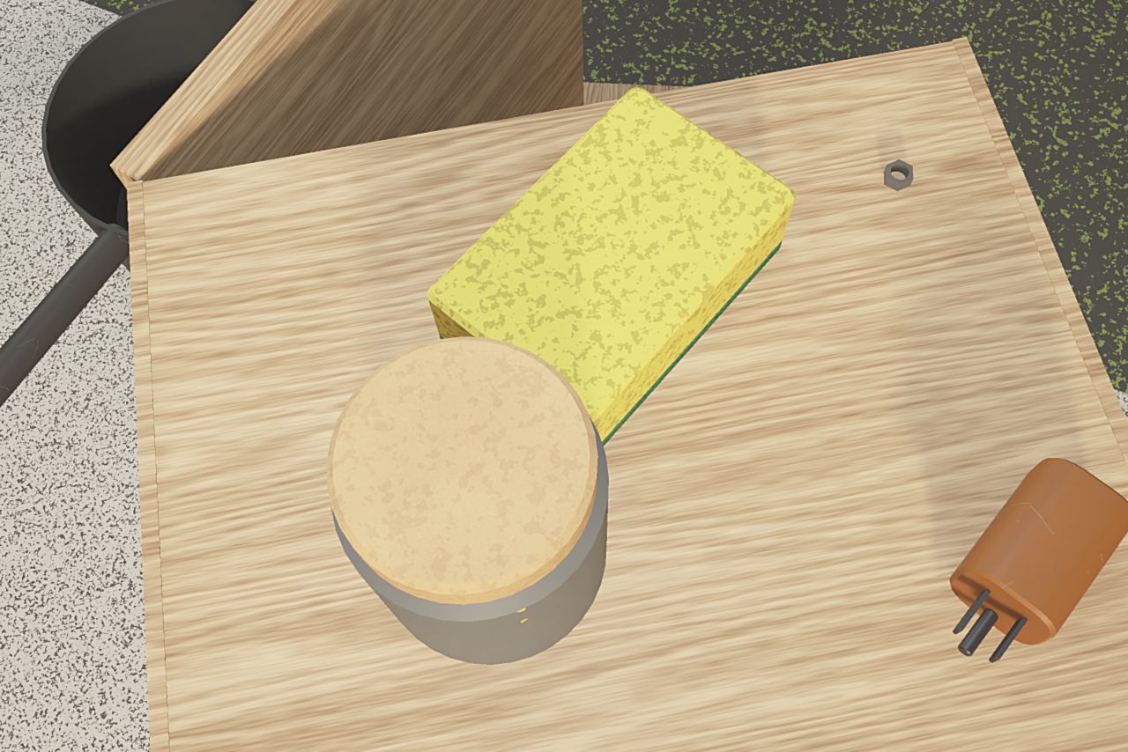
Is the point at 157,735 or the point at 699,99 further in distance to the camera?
the point at 699,99

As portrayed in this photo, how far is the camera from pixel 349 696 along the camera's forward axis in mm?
350

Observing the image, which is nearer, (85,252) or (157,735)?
(157,735)

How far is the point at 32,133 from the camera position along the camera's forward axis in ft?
2.888

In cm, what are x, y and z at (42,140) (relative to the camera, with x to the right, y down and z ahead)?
(-34.4, -15.6, 73.7)

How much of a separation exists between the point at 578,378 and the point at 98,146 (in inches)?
23.60

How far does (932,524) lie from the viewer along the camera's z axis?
367 millimetres

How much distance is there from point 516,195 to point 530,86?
1.084 feet

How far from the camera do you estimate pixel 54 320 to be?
0.674 m

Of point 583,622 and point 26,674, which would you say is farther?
point 26,674

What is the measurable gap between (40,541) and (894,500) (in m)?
0.600

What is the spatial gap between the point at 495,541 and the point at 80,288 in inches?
20.18

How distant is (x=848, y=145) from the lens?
0.425 metres

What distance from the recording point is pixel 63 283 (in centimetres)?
68.5

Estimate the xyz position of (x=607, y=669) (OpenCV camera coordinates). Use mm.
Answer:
(14, 92, 351)

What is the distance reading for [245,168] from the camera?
16.88 inches

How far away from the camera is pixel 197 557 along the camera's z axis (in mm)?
369
